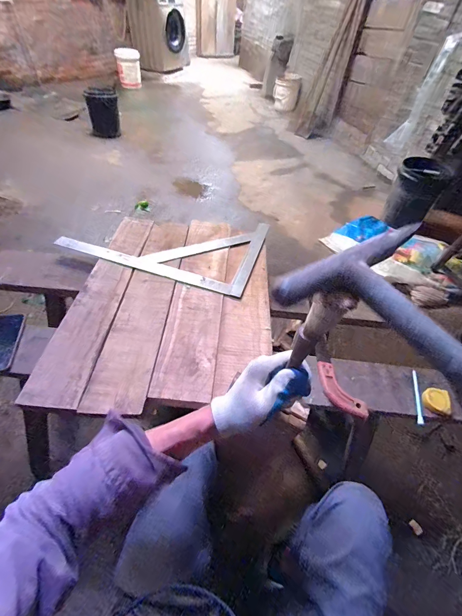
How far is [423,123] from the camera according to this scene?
2117 millimetres

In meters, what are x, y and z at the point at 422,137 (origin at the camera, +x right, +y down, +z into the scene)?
(1.467, -1.301, 2.203)

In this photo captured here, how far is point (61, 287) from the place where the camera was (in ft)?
2.874

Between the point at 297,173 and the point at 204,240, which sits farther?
the point at 297,173

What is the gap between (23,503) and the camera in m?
0.325

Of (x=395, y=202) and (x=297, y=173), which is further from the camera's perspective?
(x=297, y=173)

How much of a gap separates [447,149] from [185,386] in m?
2.328

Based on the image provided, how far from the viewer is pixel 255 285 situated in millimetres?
839

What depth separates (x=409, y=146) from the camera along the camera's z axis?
7.440 feet

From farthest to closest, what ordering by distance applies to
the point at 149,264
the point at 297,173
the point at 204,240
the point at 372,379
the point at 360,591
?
1. the point at 297,173
2. the point at 204,240
3. the point at 149,264
4. the point at 372,379
5. the point at 360,591

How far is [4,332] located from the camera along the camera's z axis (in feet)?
2.311

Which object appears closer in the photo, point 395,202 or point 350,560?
point 350,560

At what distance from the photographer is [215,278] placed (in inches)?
33.49

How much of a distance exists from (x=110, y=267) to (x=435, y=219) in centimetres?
220.4

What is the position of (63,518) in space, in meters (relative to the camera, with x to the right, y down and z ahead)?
(-0.178, 0.225, 0.307)

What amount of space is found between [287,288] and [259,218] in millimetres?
1987

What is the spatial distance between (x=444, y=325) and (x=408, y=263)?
1.282 ft

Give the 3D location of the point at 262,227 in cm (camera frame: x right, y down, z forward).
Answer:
(11.6, -29.5, 105.5)

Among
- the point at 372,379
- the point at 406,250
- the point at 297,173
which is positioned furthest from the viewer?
the point at 297,173

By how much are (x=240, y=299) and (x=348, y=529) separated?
0.538 m

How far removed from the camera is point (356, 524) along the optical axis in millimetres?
496

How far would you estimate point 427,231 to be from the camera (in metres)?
2.093

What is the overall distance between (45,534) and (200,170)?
8.606 feet
